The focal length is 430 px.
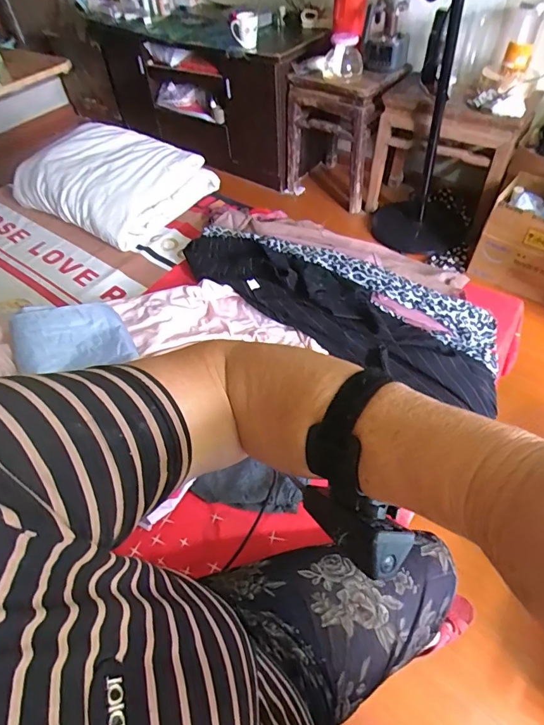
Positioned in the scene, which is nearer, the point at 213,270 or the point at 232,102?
the point at 213,270

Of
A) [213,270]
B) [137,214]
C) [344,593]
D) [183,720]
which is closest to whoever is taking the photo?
[183,720]

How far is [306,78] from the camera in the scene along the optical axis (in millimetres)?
1950

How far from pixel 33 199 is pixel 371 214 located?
1.52m

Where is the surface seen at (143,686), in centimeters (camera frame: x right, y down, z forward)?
(-6.7, 16.8, 22.4)

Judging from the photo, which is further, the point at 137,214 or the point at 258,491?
the point at 137,214

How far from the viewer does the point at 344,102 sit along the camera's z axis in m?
1.93

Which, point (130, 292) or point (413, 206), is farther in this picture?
point (413, 206)

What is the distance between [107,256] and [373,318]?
2.326ft

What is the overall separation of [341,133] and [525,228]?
3.172 feet

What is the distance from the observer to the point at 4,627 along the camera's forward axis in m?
0.18

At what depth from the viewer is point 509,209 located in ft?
5.20

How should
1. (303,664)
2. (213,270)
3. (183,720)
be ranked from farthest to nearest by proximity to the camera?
1. (213,270)
2. (303,664)
3. (183,720)

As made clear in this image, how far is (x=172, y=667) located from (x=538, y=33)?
228.3 centimetres

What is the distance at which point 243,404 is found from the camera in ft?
0.93

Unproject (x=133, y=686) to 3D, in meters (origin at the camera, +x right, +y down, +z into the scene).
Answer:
(-0.071, 0.165, 0.220)

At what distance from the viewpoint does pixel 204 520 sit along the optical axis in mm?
680

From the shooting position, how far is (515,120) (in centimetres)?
163.4

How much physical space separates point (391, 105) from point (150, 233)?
1.32m

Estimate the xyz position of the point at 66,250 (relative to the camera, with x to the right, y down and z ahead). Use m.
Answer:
(-0.551, -0.300, 1.164)

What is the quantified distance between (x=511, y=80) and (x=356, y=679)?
2159 millimetres

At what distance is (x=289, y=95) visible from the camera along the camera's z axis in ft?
6.83

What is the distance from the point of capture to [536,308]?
1.68 m
